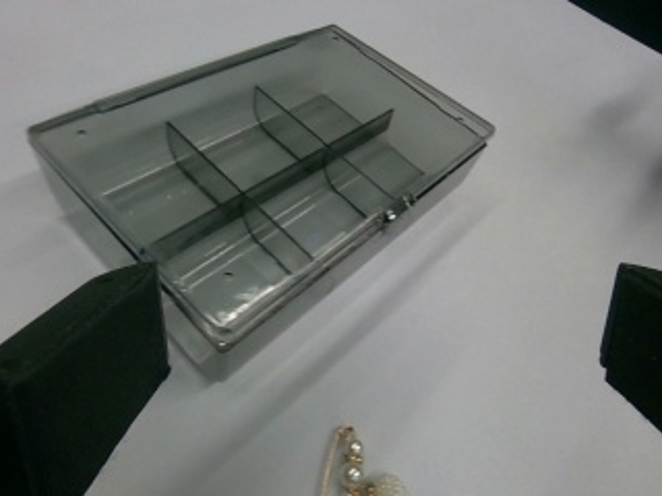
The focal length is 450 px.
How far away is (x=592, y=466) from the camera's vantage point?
20.2cm

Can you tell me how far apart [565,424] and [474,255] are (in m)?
0.099

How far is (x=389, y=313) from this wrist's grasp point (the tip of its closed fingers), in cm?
11.6

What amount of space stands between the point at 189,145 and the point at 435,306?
0.149 m

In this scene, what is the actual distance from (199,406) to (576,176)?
29.8 centimetres

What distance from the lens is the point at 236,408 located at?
0.184 metres

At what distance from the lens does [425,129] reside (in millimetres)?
262

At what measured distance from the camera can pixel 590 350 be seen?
238 millimetres

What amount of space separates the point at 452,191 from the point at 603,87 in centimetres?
26.6

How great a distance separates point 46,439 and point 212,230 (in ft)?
0.564

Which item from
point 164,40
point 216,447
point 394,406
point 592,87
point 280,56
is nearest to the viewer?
point 216,447

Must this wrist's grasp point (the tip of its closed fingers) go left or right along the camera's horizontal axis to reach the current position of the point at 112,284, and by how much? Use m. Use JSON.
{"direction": "left", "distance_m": 0.051}

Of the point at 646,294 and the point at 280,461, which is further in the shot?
the point at 280,461

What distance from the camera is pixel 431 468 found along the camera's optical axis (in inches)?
7.34

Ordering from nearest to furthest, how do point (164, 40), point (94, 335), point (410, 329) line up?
point (94, 335) → point (410, 329) → point (164, 40)

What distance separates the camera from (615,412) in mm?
220

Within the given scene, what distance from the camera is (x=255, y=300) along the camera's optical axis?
5.99 inches

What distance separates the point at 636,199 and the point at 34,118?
39.9cm

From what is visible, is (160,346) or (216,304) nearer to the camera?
(160,346)

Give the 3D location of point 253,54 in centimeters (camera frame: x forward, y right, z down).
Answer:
(24.3, -4.2, -10.4)

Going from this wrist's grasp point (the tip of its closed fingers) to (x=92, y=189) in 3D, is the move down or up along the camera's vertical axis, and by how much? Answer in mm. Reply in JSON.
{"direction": "up", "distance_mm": 30}

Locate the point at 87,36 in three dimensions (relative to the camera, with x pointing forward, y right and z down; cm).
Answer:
(29.9, -16.0, -14.0)

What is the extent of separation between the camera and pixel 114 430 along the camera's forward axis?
0.073 m

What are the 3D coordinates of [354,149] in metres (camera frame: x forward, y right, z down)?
(0.280, 0.015, -0.061)

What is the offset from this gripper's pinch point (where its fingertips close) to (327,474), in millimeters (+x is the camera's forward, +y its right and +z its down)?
(62, -14, 81)

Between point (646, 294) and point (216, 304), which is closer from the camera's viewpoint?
point (646, 294)

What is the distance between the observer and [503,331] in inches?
9.18
